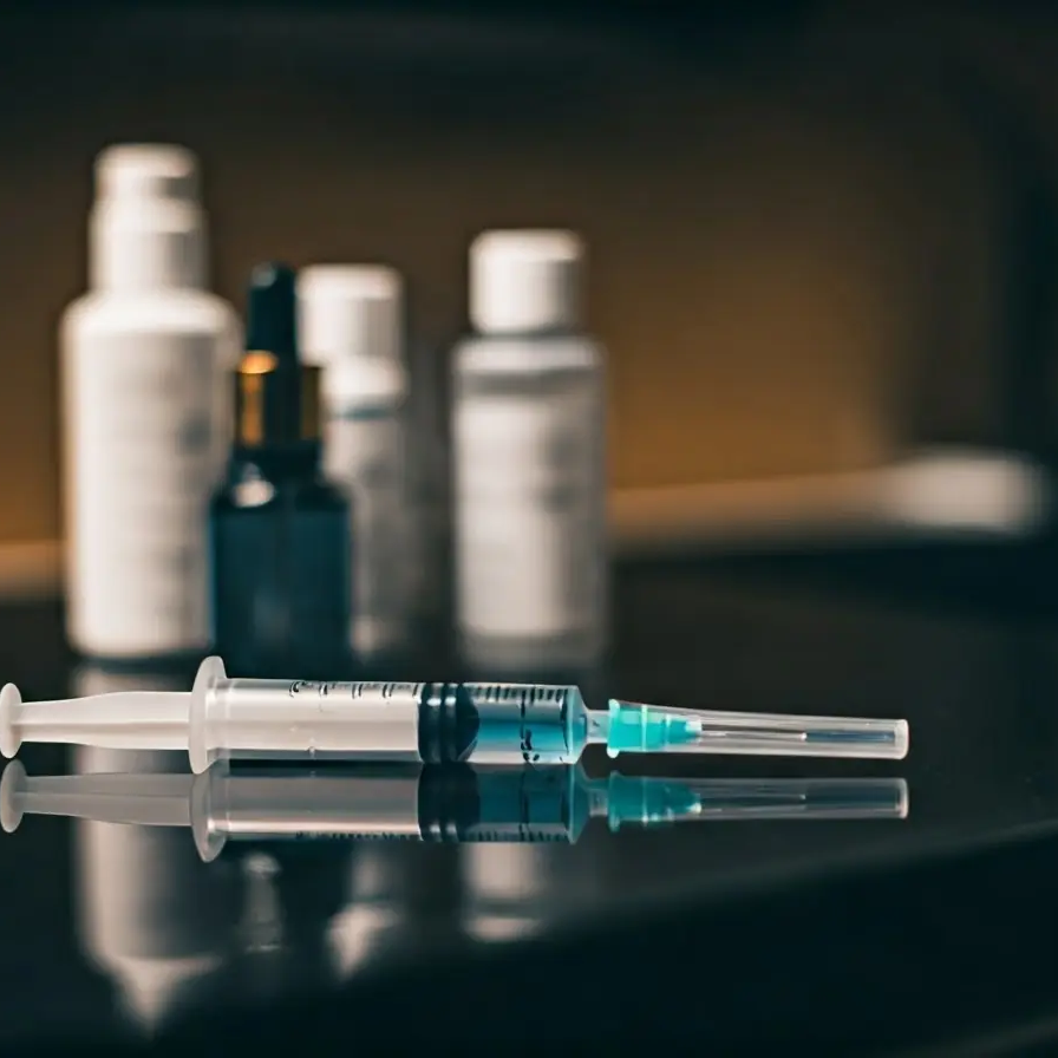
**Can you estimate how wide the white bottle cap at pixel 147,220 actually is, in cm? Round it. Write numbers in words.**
three centimetres

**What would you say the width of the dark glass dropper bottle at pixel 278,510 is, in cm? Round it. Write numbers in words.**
three centimetres

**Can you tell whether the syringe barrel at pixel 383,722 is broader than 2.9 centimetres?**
nope

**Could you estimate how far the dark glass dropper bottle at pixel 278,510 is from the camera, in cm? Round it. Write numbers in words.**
sixty-three centimetres

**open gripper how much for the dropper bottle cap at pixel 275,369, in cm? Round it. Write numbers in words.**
two centimetres

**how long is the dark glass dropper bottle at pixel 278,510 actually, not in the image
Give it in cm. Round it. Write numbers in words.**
nine centimetres

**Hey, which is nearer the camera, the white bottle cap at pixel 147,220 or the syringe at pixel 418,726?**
the syringe

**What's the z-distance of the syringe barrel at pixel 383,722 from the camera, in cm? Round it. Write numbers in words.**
fifty-four centimetres

